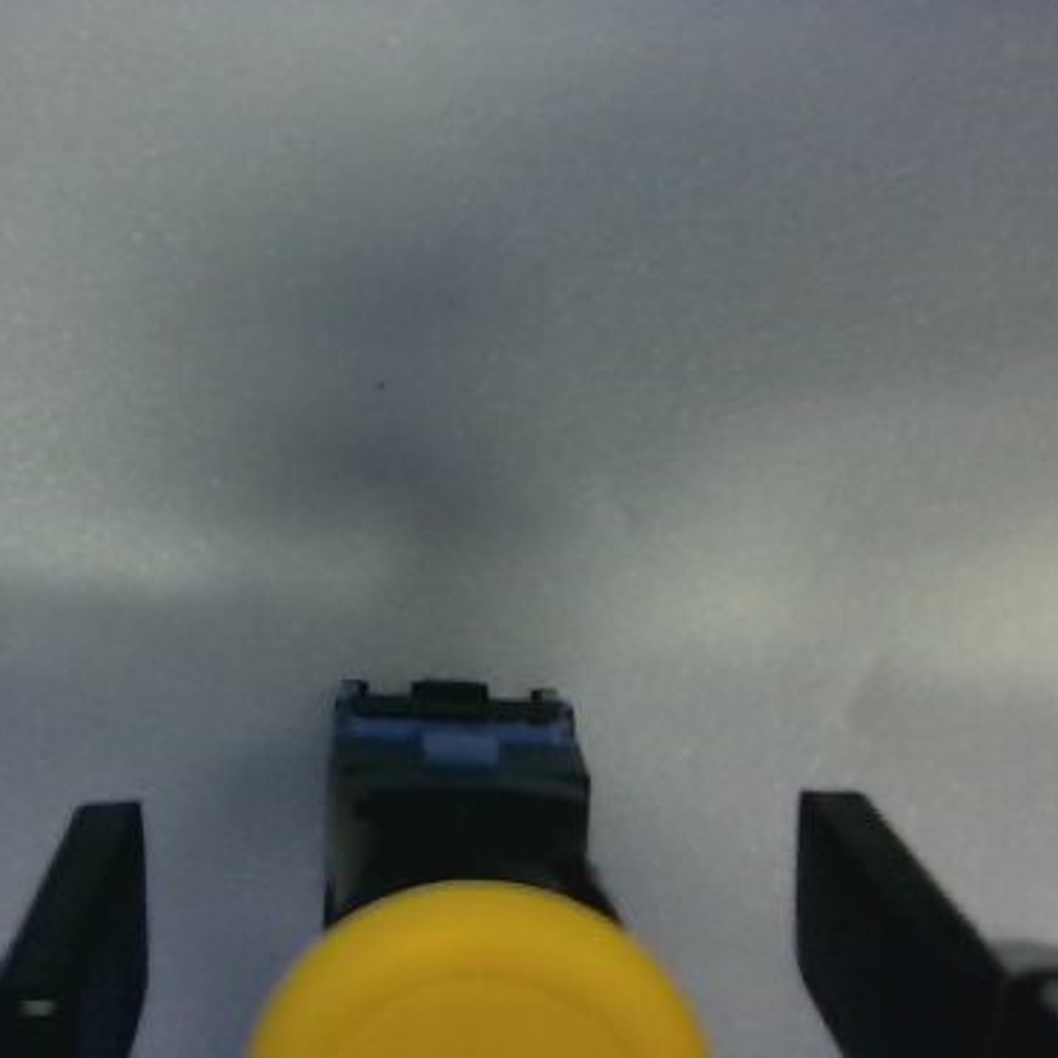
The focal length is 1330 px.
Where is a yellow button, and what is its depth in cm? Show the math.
Pixel: (460, 970)
Edges: (293, 970), (660, 970)
Apparent span = 660 - 293 = 367 px
Actual span ≈ 3.6 cm
Depth = focal length × actual span / apparent span = 1330 × 3.6 / 367 = 13.0 cm
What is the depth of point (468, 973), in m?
0.126
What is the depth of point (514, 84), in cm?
18.6
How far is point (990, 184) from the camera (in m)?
0.185
